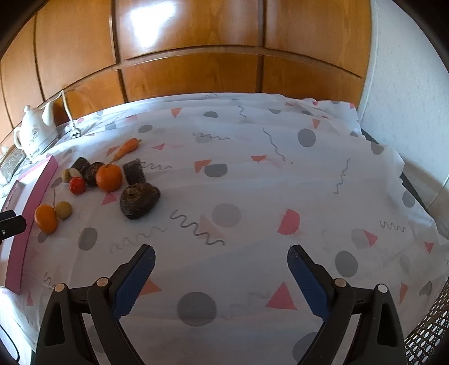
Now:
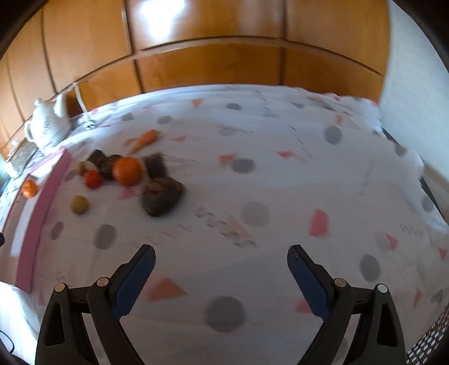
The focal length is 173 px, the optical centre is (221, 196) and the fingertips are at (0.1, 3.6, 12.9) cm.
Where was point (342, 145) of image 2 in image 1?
[317, 147]
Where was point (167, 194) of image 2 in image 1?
[145, 198]
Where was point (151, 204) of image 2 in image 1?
[130, 208]
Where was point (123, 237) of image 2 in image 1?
[104, 239]
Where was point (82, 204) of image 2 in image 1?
[67, 209]
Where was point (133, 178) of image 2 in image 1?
[114, 184]
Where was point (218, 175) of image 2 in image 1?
[193, 180]
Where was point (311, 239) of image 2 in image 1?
[283, 238]
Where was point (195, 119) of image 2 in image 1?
[174, 127]
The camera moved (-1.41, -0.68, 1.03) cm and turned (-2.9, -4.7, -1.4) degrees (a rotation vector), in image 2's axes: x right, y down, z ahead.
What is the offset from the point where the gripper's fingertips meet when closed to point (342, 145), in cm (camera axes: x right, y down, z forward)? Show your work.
Match in image 1: (317, 147)
Lens distortion: too large to triangulate
Depth by eye ~ 21.2 cm
Right of the camera ~ 18.9 cm
Down from the camera ~ -7.9 cm
Offset = (right, down, depth) - fingertips = (18.9, -7.9, 21.2) - (0.1, 3.6, 12.9) = (18.8, -11.5, 8.3) cm
Between the fingers? no
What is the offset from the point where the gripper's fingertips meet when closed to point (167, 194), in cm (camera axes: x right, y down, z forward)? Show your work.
Match in image 1: (145, 198)
Lens distortion: small
Without the rotation = (145, 198) rotated by (2.9, 4.7, 1.4) degrees = (161, 188)
Disparity in x = 161 - 167 = -6 px, too small to triangulate
Depth by eye ~ 16.5 cm
Right of the camera = (x - centre x) * depth / focal length = (167 - 221) * 16.5 / 173 = -5.2 cm
Down from the camera = (y - centre y) * depth / focal length = (194 - 196) * 16.5 / 173 = -0.2 cm
Offset = (right, down, depth) - fingertips = (-5.2, -0.2, 16.5) - (0.1, 3.6, 12.9) = (-5.3, -3.8, 3.6) cm
Between the fingers? no
